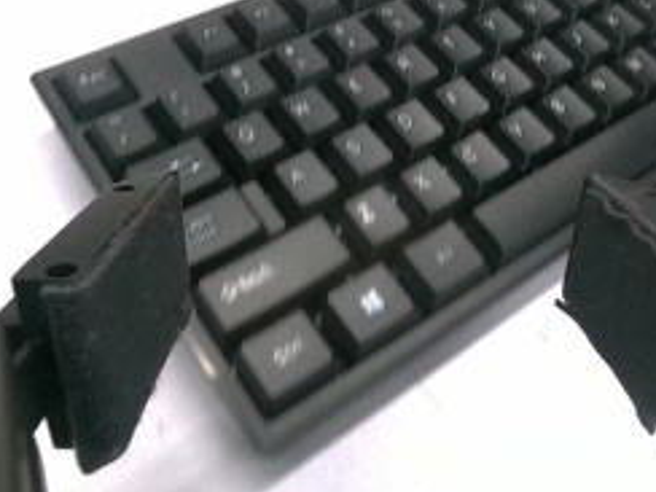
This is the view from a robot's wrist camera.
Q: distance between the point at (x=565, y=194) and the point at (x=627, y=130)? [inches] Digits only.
1.4
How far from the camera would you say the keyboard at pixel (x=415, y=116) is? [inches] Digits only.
6.7
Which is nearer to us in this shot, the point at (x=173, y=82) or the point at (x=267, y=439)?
point at (x=267, y=439)
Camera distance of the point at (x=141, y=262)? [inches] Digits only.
3.5
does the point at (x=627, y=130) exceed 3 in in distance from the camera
yes
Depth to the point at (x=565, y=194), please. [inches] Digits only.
6.5
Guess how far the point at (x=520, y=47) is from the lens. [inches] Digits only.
7.7
